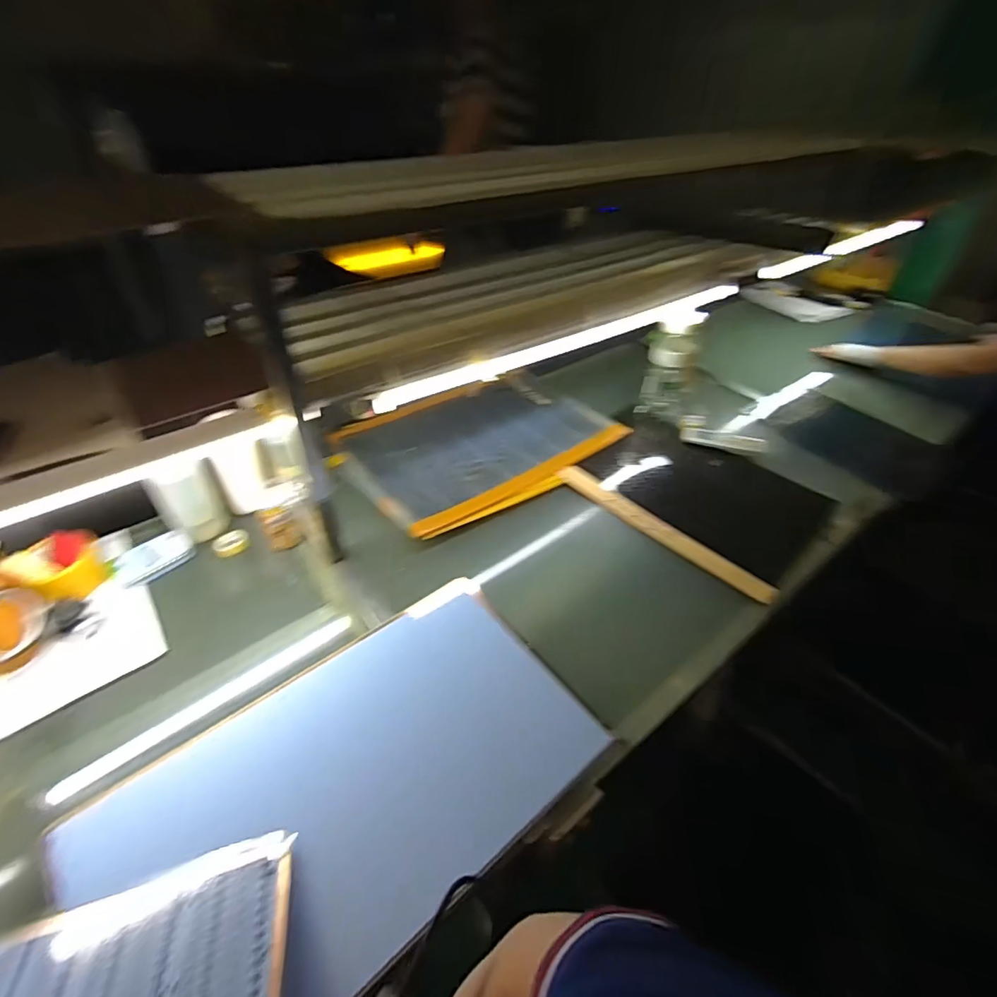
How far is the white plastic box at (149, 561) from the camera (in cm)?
79.2
